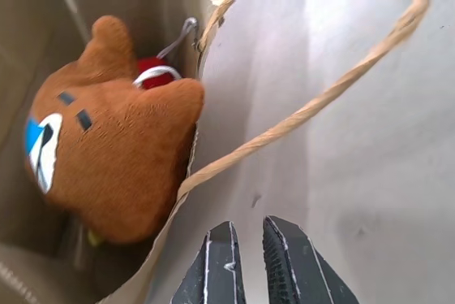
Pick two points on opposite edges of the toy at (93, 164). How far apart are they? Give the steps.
Actual size ≈ 7.4 cm
Opposite edges: (61, 207), (154, 87)
Apparent size = √((154 - 61)² + (207 - 87)²) = 152 px
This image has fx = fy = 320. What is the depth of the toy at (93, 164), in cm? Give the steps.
Distance = focal length × actual size / apparent size = 320 × 7.4 / 152 = 15.6 cm
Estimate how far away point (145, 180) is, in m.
0.151
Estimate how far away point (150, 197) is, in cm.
15.3
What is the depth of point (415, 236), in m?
0.098
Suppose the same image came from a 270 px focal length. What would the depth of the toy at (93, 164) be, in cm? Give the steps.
Distance = focal length × actual size / apparent size = 270 × 7.4 / 152 = 13.1 cm
